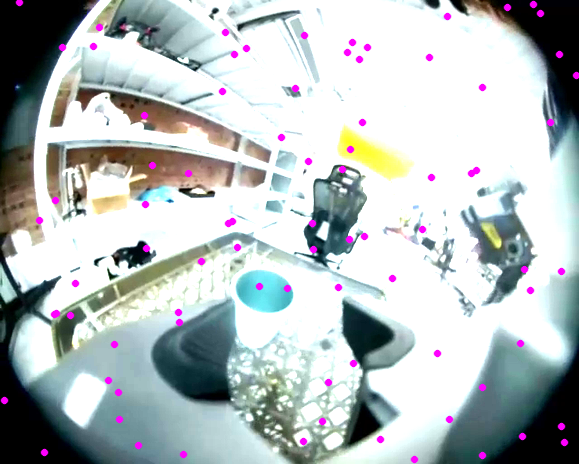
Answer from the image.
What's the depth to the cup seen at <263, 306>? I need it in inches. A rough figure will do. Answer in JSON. {"answer_in": 8}
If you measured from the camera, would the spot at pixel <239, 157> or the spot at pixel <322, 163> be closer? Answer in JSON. {"answer": "spot at pixel <239, 157>"}
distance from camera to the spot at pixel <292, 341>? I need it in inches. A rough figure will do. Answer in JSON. {"answer_in": 8}
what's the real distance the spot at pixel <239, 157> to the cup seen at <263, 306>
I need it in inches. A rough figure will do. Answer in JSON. {"answer_in": 49}
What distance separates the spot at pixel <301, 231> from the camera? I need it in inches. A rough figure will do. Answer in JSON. {"answer_in": 110}
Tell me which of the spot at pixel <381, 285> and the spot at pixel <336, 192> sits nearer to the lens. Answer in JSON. {"answer": "spot at pixel <336, 192>"}
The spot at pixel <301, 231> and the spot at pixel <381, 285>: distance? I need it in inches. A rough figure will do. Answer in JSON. {"answer_in": 69}
